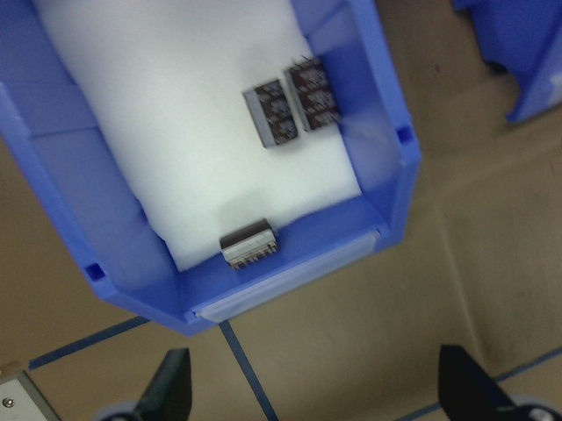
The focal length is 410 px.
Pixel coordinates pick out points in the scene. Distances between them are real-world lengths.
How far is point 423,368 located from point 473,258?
0.435ft

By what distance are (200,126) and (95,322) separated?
0.694ft

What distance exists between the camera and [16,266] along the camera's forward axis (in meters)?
0.36

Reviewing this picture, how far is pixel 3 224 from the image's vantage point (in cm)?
34.6

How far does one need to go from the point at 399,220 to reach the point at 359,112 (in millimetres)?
86

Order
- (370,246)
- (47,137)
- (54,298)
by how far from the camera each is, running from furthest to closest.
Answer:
(54,298), (370,246), (47,137)

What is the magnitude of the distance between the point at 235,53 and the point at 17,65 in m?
0.14

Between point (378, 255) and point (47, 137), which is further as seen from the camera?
point (378, 255)

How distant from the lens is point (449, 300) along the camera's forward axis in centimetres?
42.1

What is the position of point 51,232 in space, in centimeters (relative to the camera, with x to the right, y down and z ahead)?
(-20.3, 2.0, 35.3)

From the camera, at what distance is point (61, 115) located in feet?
0.84

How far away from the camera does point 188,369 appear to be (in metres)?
0.14

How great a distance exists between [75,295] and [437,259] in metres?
0.35

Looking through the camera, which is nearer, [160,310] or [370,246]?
[160,310]

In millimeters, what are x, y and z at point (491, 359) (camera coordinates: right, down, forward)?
(228, 165, 447)

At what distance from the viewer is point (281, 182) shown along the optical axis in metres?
0.34

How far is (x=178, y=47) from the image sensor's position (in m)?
0.30

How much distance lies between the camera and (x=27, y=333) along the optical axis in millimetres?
374

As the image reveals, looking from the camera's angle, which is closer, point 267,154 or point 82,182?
point 82,182

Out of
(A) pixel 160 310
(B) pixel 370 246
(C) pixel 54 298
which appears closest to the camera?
(A) pixel 160 310

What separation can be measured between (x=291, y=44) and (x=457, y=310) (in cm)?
31.4

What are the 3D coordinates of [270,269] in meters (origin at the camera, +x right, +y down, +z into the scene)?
(-0.011, 0.047, 0.317)

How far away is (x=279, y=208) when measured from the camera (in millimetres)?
349
